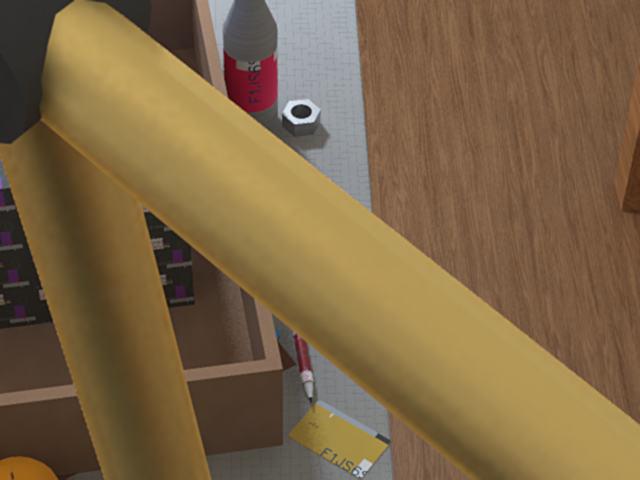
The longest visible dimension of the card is 8cm.
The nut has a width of 4cm.
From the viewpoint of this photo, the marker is 164cm away.
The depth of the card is 159cm.
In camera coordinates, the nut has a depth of 189cm.
